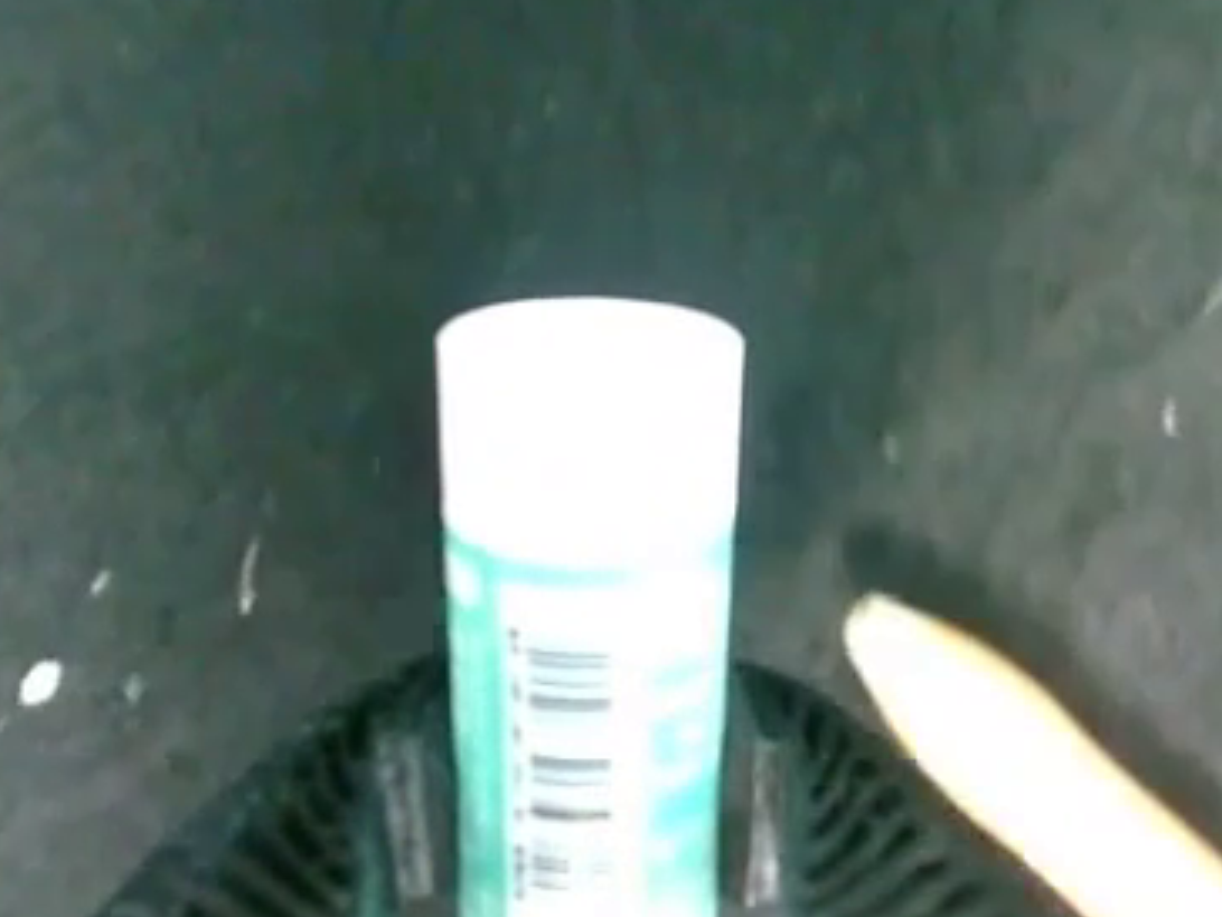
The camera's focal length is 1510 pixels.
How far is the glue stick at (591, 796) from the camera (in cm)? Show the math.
Actual size ~ 2.1 cm
Opposite edges: (458, 796), (720, 796)
Size in the image = 720 - 458 = 262 px
Depth = focal length * actual size / size in the image = 1510 * 2.1 / 262 = 12.1 cm
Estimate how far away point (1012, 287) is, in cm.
12.8
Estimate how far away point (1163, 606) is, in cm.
13.8
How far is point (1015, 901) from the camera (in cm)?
10.3
